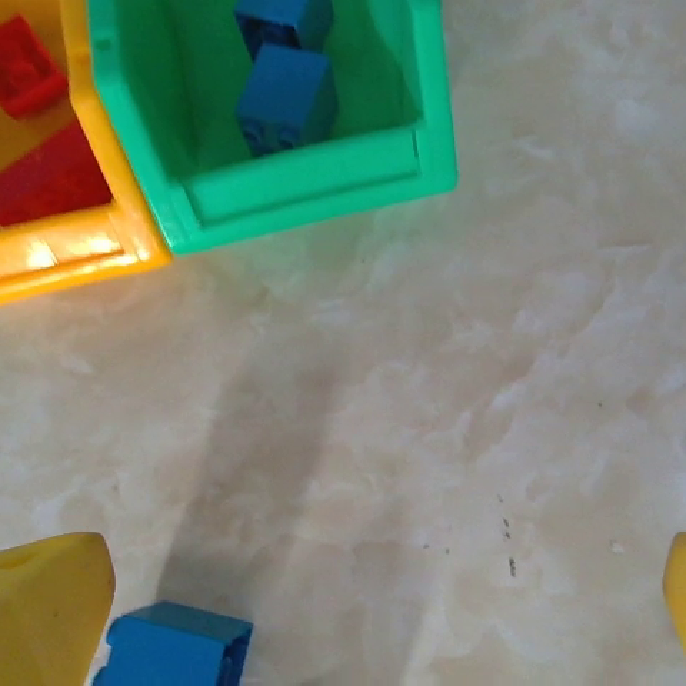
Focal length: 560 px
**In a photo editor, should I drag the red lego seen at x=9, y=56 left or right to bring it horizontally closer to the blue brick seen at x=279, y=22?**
right

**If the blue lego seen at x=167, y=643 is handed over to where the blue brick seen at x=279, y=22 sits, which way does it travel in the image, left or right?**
right

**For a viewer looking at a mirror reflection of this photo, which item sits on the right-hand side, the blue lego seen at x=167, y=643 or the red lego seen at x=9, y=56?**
the red lego

